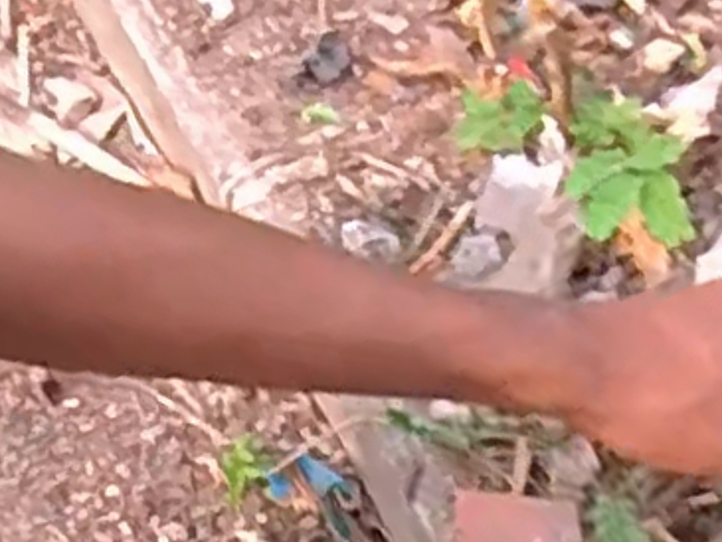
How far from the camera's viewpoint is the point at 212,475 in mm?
688

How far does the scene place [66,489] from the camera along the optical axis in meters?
0.687

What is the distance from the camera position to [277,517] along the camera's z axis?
0.677 meters

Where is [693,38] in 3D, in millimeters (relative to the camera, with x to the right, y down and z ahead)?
(170, -119, 683)

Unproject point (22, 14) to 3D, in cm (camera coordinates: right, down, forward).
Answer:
(-22.4, -16.9, 85.6)

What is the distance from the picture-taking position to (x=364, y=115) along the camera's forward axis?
0.676 m

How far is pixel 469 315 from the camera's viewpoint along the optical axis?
427 millimetres

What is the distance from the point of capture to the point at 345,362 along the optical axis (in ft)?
1.382

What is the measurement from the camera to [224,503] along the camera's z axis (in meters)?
0.680

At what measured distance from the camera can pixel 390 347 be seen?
1.380ft

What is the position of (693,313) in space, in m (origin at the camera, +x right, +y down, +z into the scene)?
(0.113, 0.014, 0.459)

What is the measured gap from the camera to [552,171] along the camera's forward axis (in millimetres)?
621

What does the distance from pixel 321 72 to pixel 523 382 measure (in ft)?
0.957
